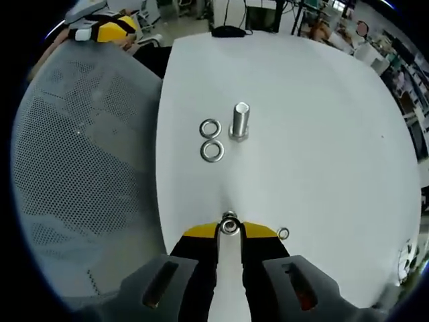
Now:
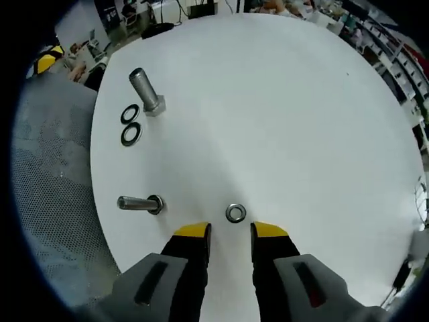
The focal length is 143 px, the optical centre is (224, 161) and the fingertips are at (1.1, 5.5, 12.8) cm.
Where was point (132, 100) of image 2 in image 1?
[211, 113]
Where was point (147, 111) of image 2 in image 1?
[233, 136]
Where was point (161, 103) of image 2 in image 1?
[246, 133]
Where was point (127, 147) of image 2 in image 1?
[206, 162]
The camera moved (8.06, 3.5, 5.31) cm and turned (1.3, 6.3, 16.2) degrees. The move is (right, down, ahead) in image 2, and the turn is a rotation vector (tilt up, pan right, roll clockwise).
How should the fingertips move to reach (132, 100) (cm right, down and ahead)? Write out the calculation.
Same point in image 1: (211, 113)
Lens distortion: too large to triangulate
Depth ≈ 18.1 cm
Right of the camera ≈ -15.1 cm
Down from the camera ≈ -10.0 cm
Offset = (right, down, depth) - fingertips = (-15.1, -10.0, 18.1) - (1.1, 5.5, 12.8) = (-16.2, -15.5, 5.3) cm
Between the fingers? no
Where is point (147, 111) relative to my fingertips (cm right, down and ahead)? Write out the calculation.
Same point in image 1: (233, 136)
Lens distortion: too large to triangulate
Depth ≈ 15.9 cm
Right of the camera ≈ -10.1 cm
Down from the camera ≈ -6.6 cm
Offset = (right, down, depth) - fingertips = (-10.1, -6.6, 15.9) - (1.1, 5.5, 12.8) = (-11.2, -12.1, 3.1) cm
Between the fingers? no
